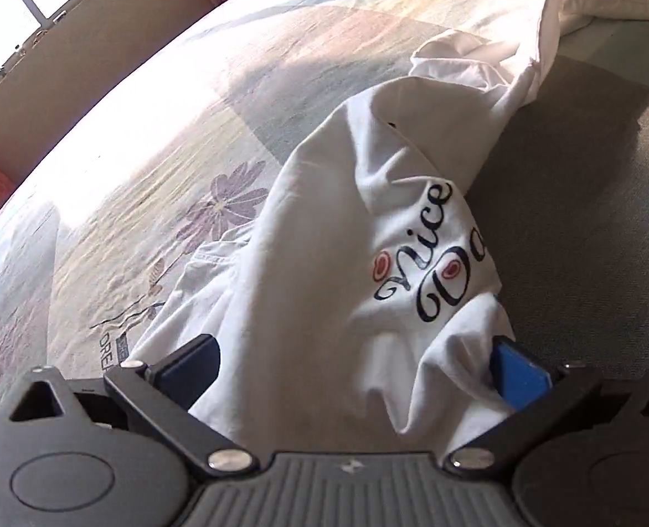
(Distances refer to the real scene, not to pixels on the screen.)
Quick check: how far is the spot at (560, 351) from the spot at (178, 14)? Answer in a sentence.
Measured point to point, the spot at (560, 351) and the spot at (178, 14) are 246.3 centimetres apart.

Guess how far the spot at (314, 337) is from the lens. Answer in a sentence.
The camera sees the spot at (314, 337) at a depth of 16.5 centimetres.

From the camera, how far is the spot at (60, 82)? Answer in a sentence.
From the viewpoint of this photo, the spot at (60, 82) is 183.0 centimetres away.

